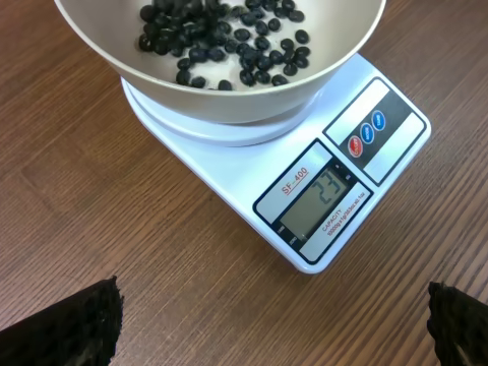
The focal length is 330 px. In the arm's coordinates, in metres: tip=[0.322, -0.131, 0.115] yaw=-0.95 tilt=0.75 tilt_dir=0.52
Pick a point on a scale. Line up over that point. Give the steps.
Scale: pixel (383, 153)
Spot straight below the gripper: (262, 291)
Error right in the picture ≈ 0.084 m
Error up in the picture ≈ 0.096 m
Picture right, in the arm's axes = (cos(yaw), sin(yaw)) = (cos(-0.95), sin(-0.95)) = (0.582, -0.813)
Picture up, in the arm's axes = (-sin(yaw), cos(yaw)) = (0.813, 0.582)
Move = error right * picture right + error up * picture up = 0.084 * (0.582, -0.813) + 0.096 * (0.813, 0.582) = (0.127, -0.012) m
Goal = tip + move = (0.322, -0.131) + (0.127, -0.012) = (0.449, -0.143) m
Length of the move = sqrt(0.127^2 + (-0.012)^2) = 0.128 m
Lined up before the move (within 0.02 m)? 0.128 >= 0.02, so no
